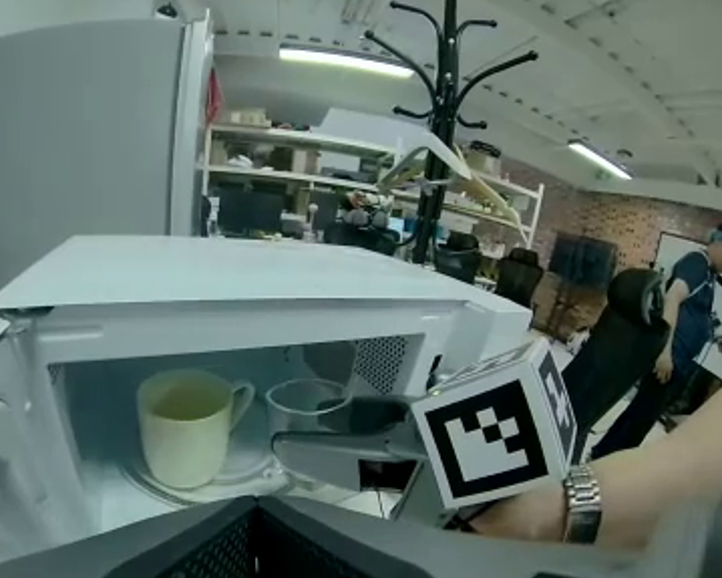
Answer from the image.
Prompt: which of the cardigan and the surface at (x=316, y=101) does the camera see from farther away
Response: Cardigan not found

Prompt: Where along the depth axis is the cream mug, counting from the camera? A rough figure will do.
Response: Approx. 0.2 meters

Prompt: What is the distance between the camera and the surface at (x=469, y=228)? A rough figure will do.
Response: Approx. 4.2 meters

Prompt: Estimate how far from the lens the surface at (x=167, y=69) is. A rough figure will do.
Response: Approx. 0.5 meters

